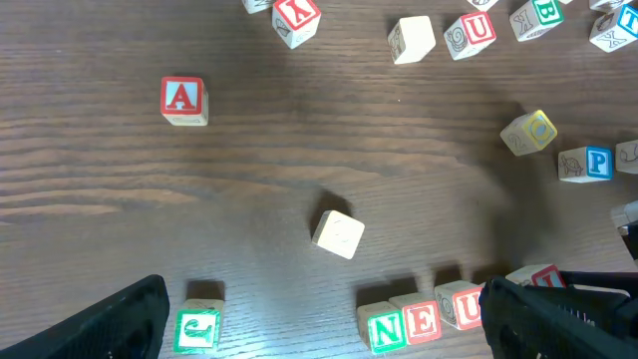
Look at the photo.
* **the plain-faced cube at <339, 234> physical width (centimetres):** 3.6
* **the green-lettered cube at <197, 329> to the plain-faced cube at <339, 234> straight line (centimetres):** 12.3
